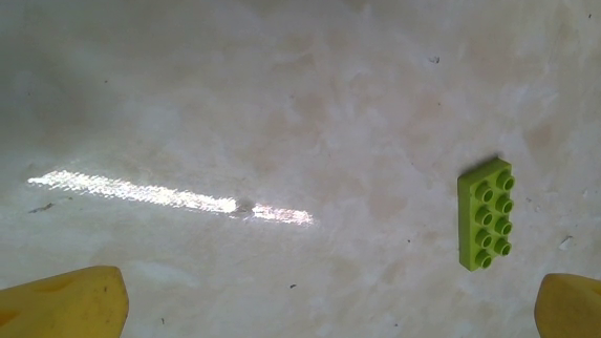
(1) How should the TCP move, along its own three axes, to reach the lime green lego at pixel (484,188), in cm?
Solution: right: 8.1, down: 4.7, forward: 11.7
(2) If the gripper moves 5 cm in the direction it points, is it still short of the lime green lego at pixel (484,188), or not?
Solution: yep
